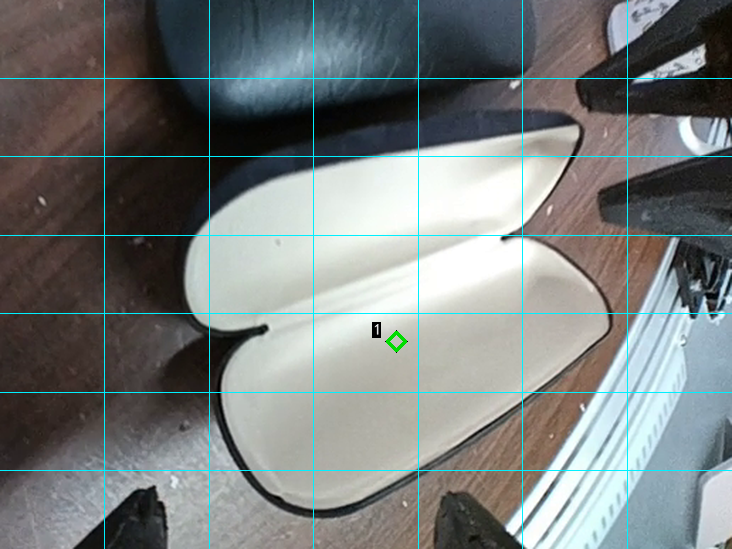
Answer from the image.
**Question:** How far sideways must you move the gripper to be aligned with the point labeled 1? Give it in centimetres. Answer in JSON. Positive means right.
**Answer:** {"right_cm": 3}

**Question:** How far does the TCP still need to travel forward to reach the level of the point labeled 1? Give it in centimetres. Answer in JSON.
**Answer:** {"value_cm": 6}

